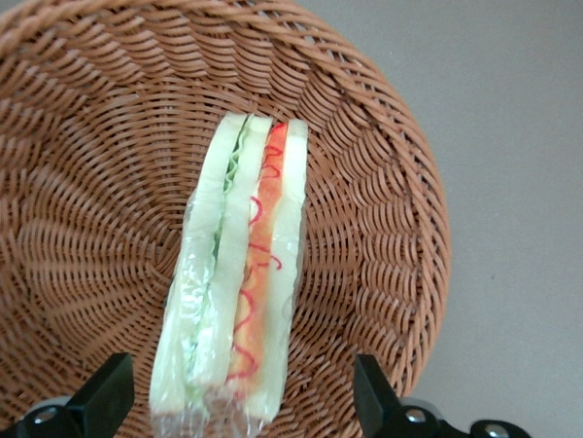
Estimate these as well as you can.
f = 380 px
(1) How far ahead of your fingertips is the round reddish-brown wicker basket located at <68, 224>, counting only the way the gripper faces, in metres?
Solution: Roughly 0.08 metres ahead of the tips.
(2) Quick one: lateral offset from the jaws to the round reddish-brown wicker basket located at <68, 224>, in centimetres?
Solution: 12 centimetres to the left to line up with the round reddish-brown wicker basket located at <68, 224>.
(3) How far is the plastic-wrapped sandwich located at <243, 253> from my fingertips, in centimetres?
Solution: That's about 5 centimetres.
